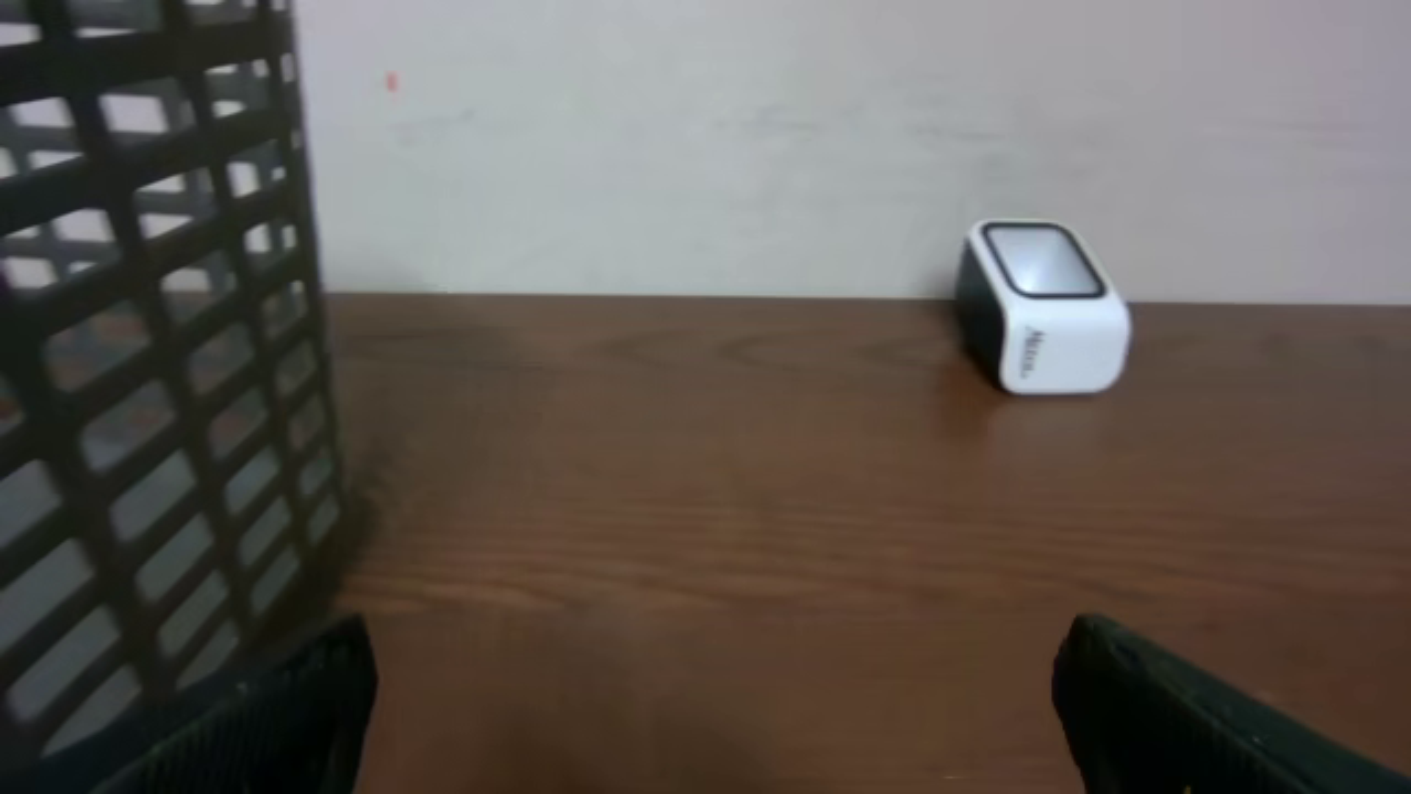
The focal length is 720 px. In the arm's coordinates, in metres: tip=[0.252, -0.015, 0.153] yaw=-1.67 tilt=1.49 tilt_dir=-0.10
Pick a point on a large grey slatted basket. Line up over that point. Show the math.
Large grey slatted basket: pixel (173, 477)
Going straight down, the gripper lands: below the image
Gap right in the image: about -0.150 m
Gap up in the image: about 0.098 m
Image right, in the arm's axes = (cos(yaw), sin(yaw)) = (cos(-1.67), sin(-1.67)) = (-0.099, -0.995)
Image up, in the arm's axes = (-sin(yaw), cos(yaw)) = (0.995, -0.099)
Move = gap right * image right + gap up * image up = -0.150 * (-0.099, -0.995) + 0.098 * (0.995, -0.099) = (0.112, 0.140) m
Target = tip + move = (0.252, -0.015) + (0.112, 0.140) = (0.364, 0.125) m
Length of the move = sqrt(0.112^2 + 0.140^2) = 0.179 m
Already lined up (within 0.02 m)? 0.179 >= 0.02, so no
